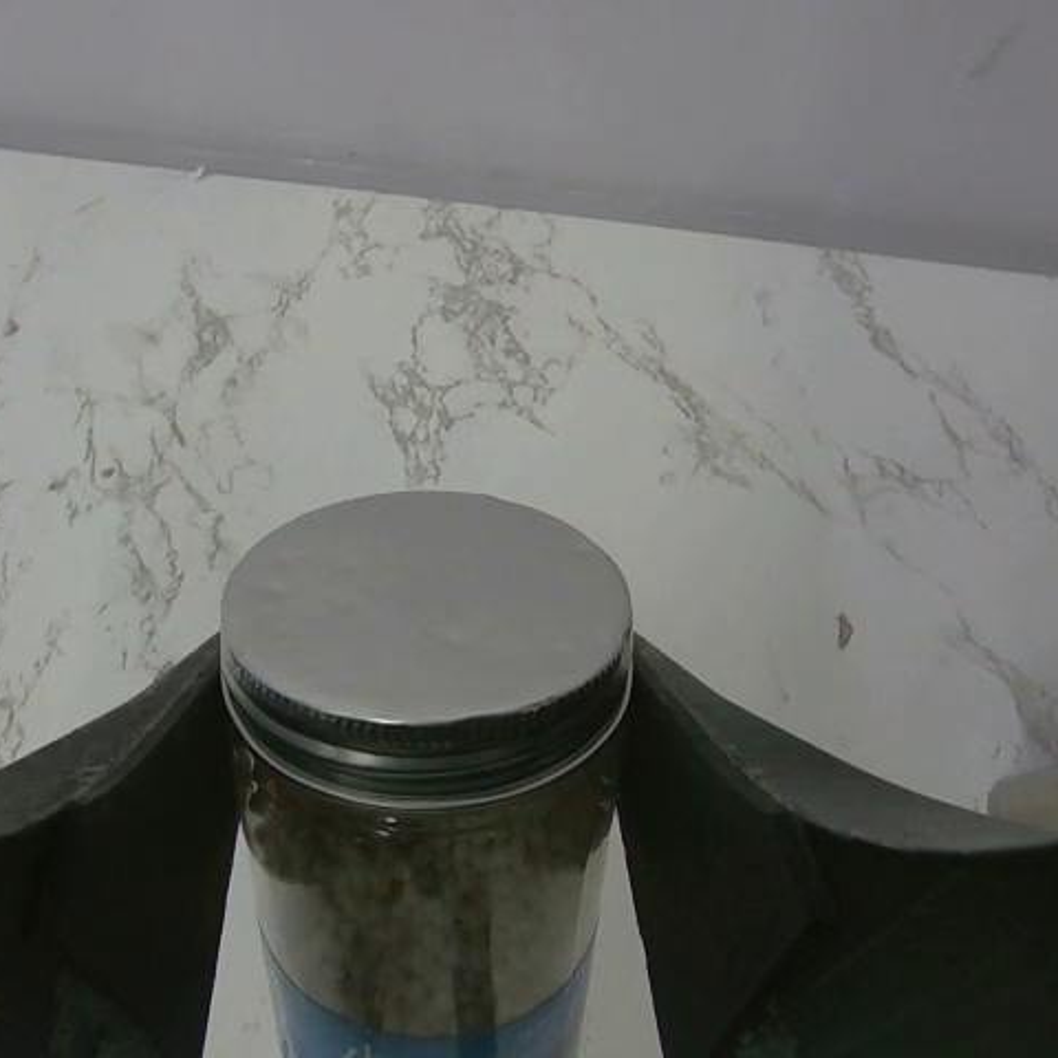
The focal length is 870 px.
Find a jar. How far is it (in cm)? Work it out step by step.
Pixel: (428, 644)
Endpoints: (236, 774), (616, 774)
Span in the image = 616 - 236 = 380 px
Real span: about 5.2 cm
Depth = focal length * real span / span in the image = 870 * 5.2 / 380 = 11.9 cm
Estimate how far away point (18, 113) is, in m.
0.346
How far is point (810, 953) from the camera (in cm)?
6.7
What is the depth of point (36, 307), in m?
0.310
